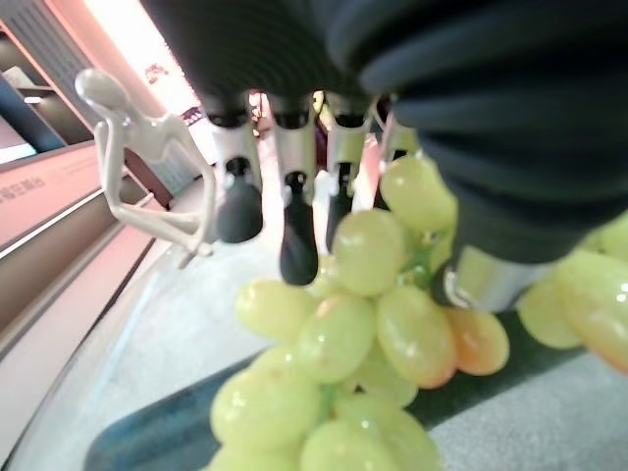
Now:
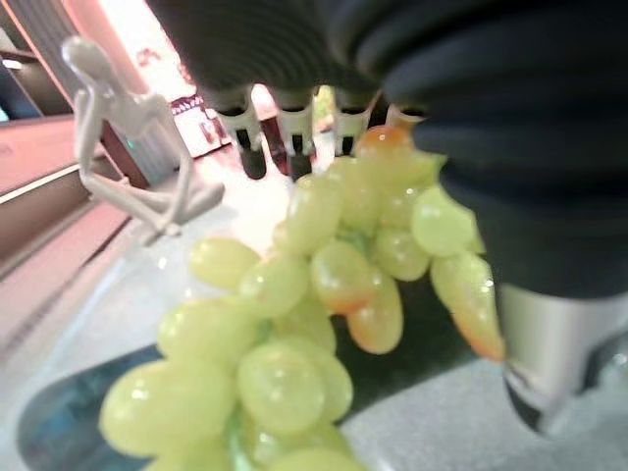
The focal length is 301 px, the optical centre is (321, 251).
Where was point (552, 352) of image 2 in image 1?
out of view
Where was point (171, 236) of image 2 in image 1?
[204, 257]
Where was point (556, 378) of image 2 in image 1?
out of view
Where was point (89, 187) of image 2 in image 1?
[119, 217]
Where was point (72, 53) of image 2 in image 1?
[86, 87]
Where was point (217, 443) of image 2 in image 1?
out of view
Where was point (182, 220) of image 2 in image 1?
[212, 238]
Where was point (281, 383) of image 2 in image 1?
out of view
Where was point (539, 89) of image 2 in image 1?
on the gripper
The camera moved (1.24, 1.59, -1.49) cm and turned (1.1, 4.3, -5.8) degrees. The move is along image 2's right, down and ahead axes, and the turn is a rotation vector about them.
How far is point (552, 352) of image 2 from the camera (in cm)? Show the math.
In image 1: out of view, so can't triangulate
Depth ≈ 5.9 cm
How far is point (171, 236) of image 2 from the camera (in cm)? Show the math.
In image 1: (204, 257)
Lens distortion: small
With the camera's turn undone = (204, 257) rotated by (-1.1, -4.3, 5.8) degrees = (177, 250)
Shift in y = 250 − 236 = 14 px
Pixels from centre = 250 − 251 = -1 px
Depth = (focal length × move down − pixels from centre × move ahead) ÷ shift = (301 × 1.59 − (-1) × (-1.49)) ÷ 14 = (478.59 − 1.49) ÷ 14 = 477.1 ÷ 14 = 34.1 cm
